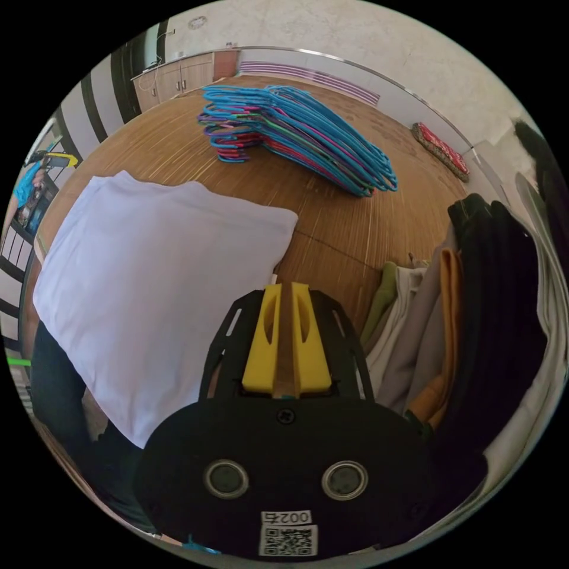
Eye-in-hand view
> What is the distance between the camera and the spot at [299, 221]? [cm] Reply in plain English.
About 27.6 centimetres from the camera.
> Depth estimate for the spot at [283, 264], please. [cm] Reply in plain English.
The spot at [283, 264] sits about 24.8 centimetres away.
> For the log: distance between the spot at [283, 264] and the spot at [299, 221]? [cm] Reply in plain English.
Looks like 8.9 centimetres.
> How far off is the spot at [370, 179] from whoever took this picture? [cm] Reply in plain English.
Roughly 20.0 centimetres from the viewpoint.
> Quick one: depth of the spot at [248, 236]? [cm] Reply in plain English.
It's roughly 24.4 centimetres from the lens.
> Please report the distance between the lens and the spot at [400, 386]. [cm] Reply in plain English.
It's about 14.1 centimetres away.
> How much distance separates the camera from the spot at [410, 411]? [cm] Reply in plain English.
9.0 centimetres from the camera.
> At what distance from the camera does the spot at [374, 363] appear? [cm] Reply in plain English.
18.3 centimetres from the camera.
